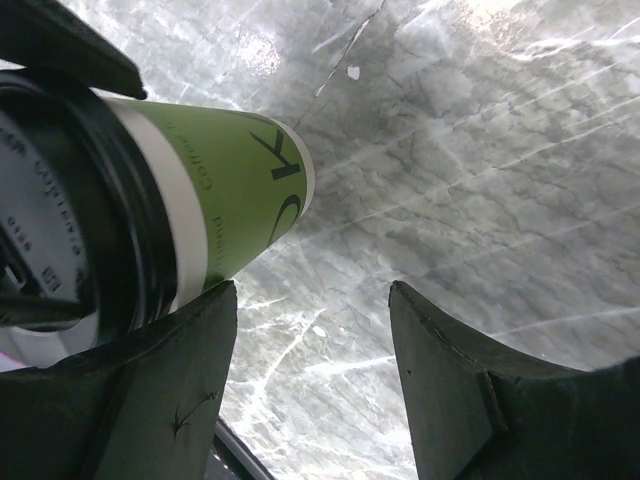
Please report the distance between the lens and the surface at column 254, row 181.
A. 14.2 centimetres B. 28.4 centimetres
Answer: A. 14.2 centimetres
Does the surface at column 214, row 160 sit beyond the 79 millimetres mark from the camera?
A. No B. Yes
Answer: B. Yes
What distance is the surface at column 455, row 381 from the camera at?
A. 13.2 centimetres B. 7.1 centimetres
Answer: B. 7.1 centimetres
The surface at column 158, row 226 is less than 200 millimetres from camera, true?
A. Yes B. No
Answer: A. Yes
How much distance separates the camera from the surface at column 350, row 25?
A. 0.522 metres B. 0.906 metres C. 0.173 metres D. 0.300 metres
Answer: C. 0.173 metres
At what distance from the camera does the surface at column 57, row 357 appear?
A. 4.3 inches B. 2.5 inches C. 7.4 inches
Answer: A. 4.3 inches
